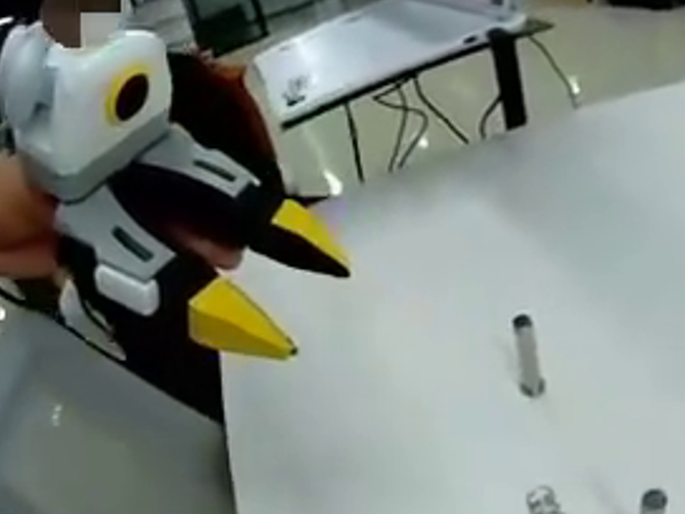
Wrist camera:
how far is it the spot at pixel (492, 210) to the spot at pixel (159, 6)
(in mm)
6301 millimeters.
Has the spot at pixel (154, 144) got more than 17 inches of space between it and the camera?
No.
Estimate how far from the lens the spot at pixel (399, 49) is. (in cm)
52.2 centimeters.
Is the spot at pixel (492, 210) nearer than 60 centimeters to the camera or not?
Yes.
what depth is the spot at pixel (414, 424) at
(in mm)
319 millimeters.
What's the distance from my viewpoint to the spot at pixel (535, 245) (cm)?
42.2 centimeters.
